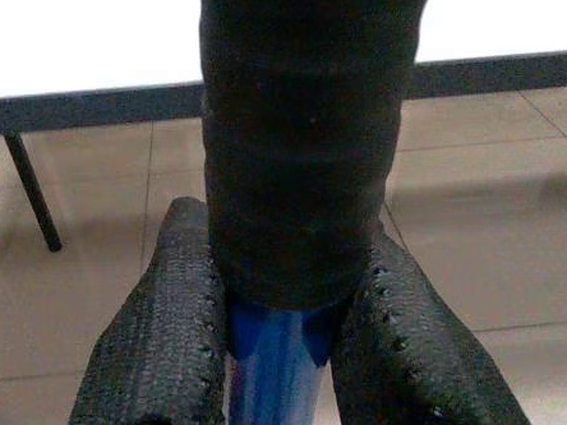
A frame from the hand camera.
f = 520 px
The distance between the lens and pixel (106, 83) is one hundred eighty-one millimetres.
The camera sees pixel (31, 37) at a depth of two hundred five millimetres.
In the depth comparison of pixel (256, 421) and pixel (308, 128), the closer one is pixel (308, 128).
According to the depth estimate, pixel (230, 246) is sixty-six millimetres from the camera.
